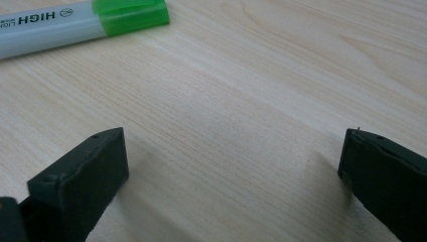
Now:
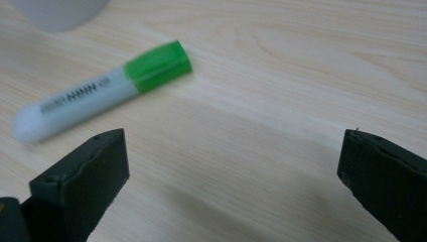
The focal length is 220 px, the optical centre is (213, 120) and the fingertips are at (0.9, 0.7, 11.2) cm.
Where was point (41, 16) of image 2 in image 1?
out of view
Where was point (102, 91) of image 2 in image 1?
[61, 22]
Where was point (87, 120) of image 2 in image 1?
[39, 53]
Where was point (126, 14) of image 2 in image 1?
out of view
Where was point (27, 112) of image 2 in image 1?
out of view
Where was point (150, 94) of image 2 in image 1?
[117, 39]
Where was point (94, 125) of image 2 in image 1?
[47, 60]
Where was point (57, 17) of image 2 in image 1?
out of view
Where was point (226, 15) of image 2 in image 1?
out of view
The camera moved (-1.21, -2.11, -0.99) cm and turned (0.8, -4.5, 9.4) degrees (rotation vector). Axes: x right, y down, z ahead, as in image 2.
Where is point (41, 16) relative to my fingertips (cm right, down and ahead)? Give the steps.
Match in image 1: out of view, so can't triangulate
Depth ≈ 18.3 cm
Right of the camera ≈ -14.4 cm
Down from the camera ≈ -8.8 cm
From the fingertips = (right, down, depth) - fingertips = (-14.4, -8.8, 18.3) - (0.9, 0.7, 11.2) = (-15.3, -9.5, 7.1) cm
If I closed now, would that point be between the fingertips? no
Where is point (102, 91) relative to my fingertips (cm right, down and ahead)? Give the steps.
Match in image 1: (61, 22)
Lens distortion: small
Without the rotation = (61, 22) rotated by (-0.8, 4.5, -9.4) degrees = (73, 54)
Parallax in y = 54 - 91 = -37 px
Pixels from centre = 54 - 120 = -66 px
Depth = (focal length × move down - pixels from centre × move ahead) / parallax = (220 × (-2.11) - (-66) × (-0.99)) / (-37) = (-464.2 - 65.34) / (-37) = -529.54 / (-37) = 14.3 cm
Right of the camera = (x - centre x) × depth / focal length = (102 - 213) × 14.3 / 220 = -7.2 cm
Down from the camera = (y - centre y) × depth / focal length = (91 - 120) × 14.3 / 220 = -1.9 cm
From the fingertips = (right, down, depth) - fingertips = (-7.2, -1.9, 14.3) - (0.9, 0.7, 11.2) = (-8.1, -2.6, 3.1) cm
If I closed now, would that point be between the fingertips? no
